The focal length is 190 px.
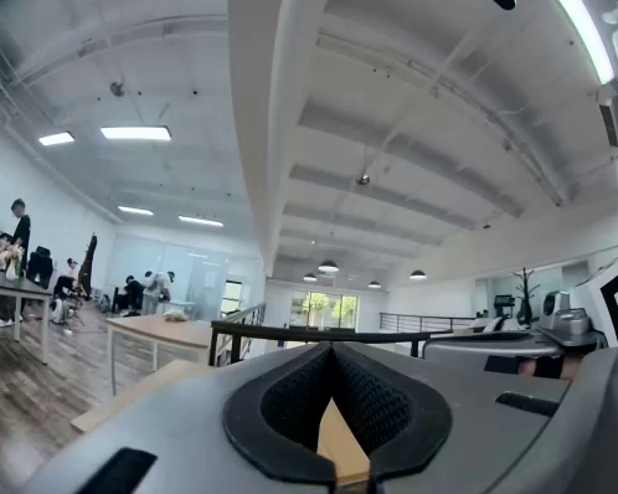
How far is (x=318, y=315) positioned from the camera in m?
5.97

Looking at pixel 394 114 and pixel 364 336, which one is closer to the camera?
pixel 364 336

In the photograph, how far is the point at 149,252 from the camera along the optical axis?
478.8 centimetres

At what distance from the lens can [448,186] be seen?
10.800ft

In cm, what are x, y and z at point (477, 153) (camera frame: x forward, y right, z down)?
(225.2, 277.1, -160.7)

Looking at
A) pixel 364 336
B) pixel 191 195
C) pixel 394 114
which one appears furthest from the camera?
pixel 191 195

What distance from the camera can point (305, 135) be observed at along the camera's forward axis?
2.82 metres

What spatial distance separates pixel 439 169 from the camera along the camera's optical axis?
2.69 meters

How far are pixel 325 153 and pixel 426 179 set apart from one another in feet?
6.87

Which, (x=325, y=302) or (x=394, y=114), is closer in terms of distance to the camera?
(x=394, y=114)

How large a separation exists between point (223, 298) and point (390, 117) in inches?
230.77

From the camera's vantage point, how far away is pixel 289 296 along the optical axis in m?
6.20

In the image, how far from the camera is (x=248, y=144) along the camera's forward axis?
1.19 m

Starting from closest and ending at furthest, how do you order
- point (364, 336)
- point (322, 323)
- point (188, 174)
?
point (364, 336) → point (188, 174) → point (322, 323)

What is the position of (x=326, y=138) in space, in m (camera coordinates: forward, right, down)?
(2.810, 0.271, -1.776)

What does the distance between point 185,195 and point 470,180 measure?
23.124ft

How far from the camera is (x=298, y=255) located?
6.57m

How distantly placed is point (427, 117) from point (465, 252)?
475.4 centimetres

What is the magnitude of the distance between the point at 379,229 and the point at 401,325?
139.86 inches

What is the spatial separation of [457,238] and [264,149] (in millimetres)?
6483

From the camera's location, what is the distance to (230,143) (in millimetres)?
3060

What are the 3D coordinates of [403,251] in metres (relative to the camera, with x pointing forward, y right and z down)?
(6.387, 3.487, 0.151)
